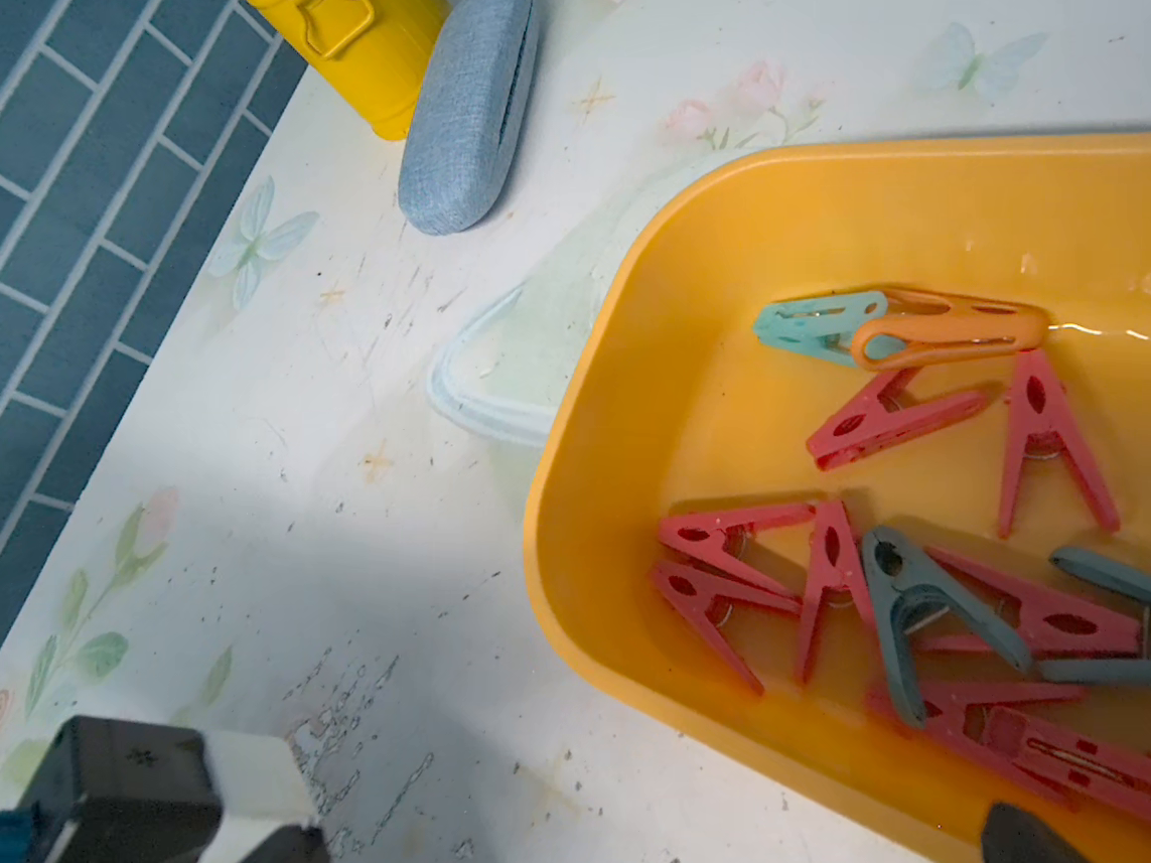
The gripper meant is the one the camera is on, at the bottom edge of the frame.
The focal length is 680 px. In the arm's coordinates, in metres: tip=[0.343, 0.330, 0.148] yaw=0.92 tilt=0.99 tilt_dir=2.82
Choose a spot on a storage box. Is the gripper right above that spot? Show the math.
Storage box: at (602, 417)
Going straight down, the gripper lands at: (844, 830)
Error right in the picture ≈ -0.053 m
Error up in the picture ≈ 0.116 m
Picture right, in the arm's axes = (cos(yaw), sin(yaw)) = (cos(0.92), sin(0.92)) = (0.606, 0.796)
Picture up, in the arm's axes = (-sin(yaw), cos(yaw)) = (-0.796, 0.606)
Move = error right × picture right + error up × picture up = -0.053 × (0.606, 0.796) + 0.116 × (-0.796, 0.606) = (-0.124, 0.028) m
New position = tip + move = (0.343, 0.330) + (-0.124, 0.028) = (0.219, 0.358) m
Distance to move = √((-0.124)² + 0.028²) = 0.127 m
Lined up (within 0.02 m)? 0.127 ≥ 0.02, so no
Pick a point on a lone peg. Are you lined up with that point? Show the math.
Lone peg: at (1036, 405)
Going straight down, the gripper lands at: (844, 830)
Error right in the picture ≈ 0.076 m
Error up in the picture ≈ 0.113 m
Picture right, in the arm's axes = (cos(yaw), sin(yaw)) = (cos(0.92), sin(0.92)) = (0.606, 0.796)
Picture up, in the arm's axes = (-sin(yaw), cos(yaw)) = (-0.796, 0.606)
Move = error right × picture right + error up × picture up = 0.076 × (0.606, 0.796) + 0.113 × (-0.796, 0.606) = (-0.044, 0.129) m
New position = tip + move = (0.343, 0.330) + (-0.044, 0.129) = (0.299, 0.459) m
Distance to move = √((-0.044)² + 0.129²) = 0.136 m
Lined up (within 0.02 m)? 0.136 ≥ 0.02, so no
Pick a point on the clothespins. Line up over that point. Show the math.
Clothespins: at (966, 606)
Going straight down, the gripper lands at: (844, 830)
Error right in the picture ≈ 0.046 m
Error up in the picture ≈ 0.054 m
Picture right, in the arm's axes = (cos(yaw), sin(yaw)) = (cos(0.92), sin(0.92)) = (0.606, 0.796)
Picture up, in the arm's axes = (-sin(yaw), cos(yaw)) = (-0.796, 0.606)
Move = error right × picture right + error up × picture up = 0.046 × (0.606, 0.796) + 0.054 × (-0.796, 0.606) = (-0.015, 0.069) m
New position = tip + move = (0.343, 0.330) + (-0.015, 0.069) = (0.328, 0.399) m
Distance to move = √((-0.015)² + 0.069²) = 0.071 m
Lined up before moving (within 0.02 m)? 0.071 ≥ 0.02, so no
